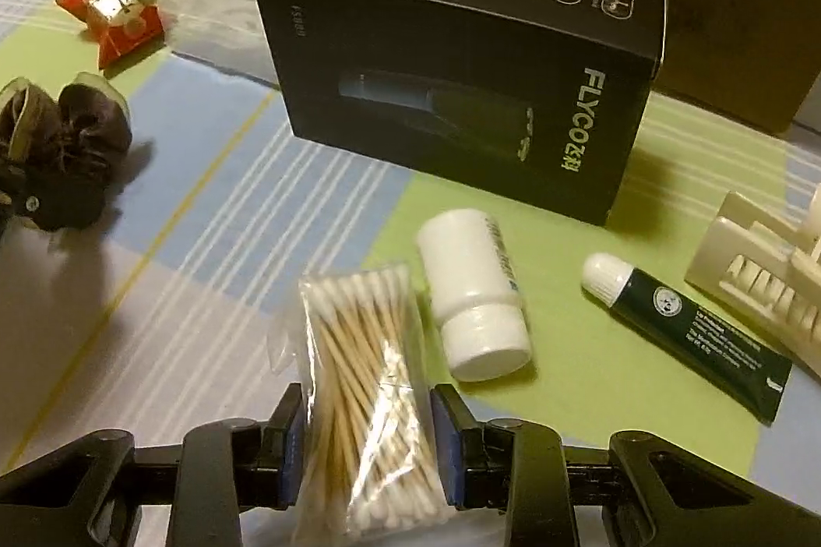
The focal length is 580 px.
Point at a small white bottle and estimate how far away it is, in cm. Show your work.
Location: (474, 295)
Opposite edges: (448, 211), (499, 377)
Span in pixels = √((499 - 448)² + (377 - 211)²) = 174 px
Physical span ≈ 5.1 cm
Distance from the camera = focal length × physical span / span in pixels = 580 × 5.1 / 174 = 17.0 cm
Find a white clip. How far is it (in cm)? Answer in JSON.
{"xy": [799, 280], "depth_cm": 14.2}
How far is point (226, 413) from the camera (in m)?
0.175
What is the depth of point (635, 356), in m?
0.172
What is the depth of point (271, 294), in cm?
19.5
